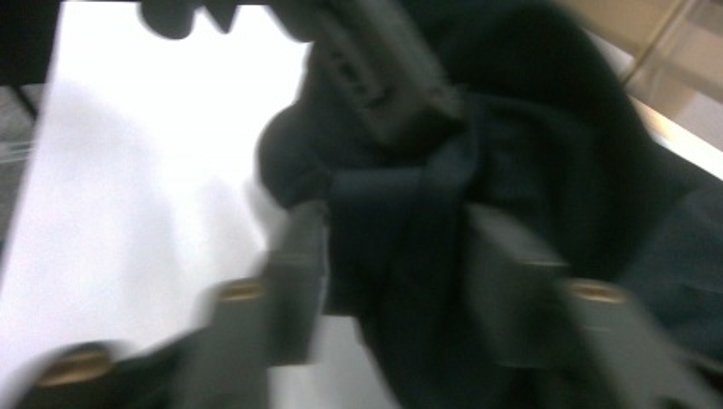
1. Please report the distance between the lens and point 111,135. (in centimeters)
24.7 centimeters from the camera.
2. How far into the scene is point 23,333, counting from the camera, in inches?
6.2 inches.
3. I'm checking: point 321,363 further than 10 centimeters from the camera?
Yes
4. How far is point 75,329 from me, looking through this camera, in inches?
Roughly 6.3 inches from the viewpoint.
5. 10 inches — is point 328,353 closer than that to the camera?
Yes
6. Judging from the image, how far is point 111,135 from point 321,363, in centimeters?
Close to 20.8 centimeters.
